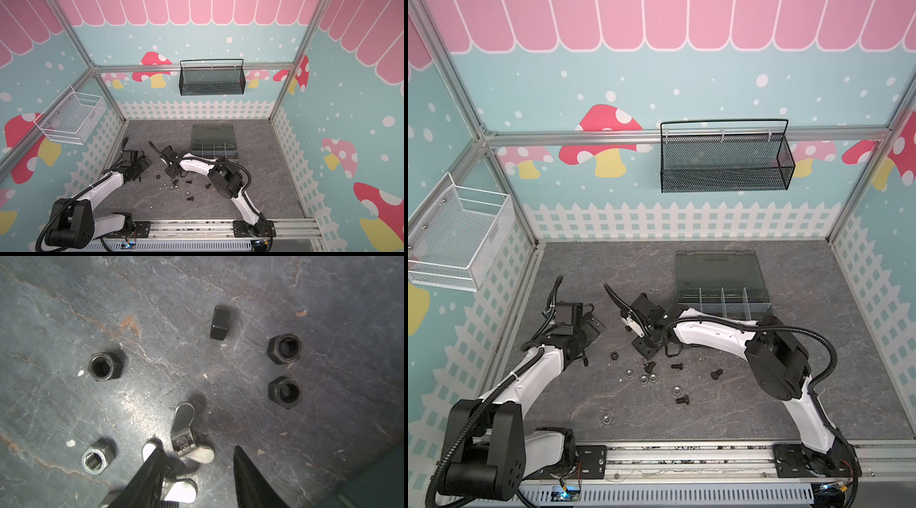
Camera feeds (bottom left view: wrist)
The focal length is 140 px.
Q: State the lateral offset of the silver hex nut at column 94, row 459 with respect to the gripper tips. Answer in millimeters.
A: 86 mm to the left
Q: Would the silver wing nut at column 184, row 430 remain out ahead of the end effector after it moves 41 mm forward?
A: no
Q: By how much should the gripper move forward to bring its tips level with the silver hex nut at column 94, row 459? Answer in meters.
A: approx. 0.015 m
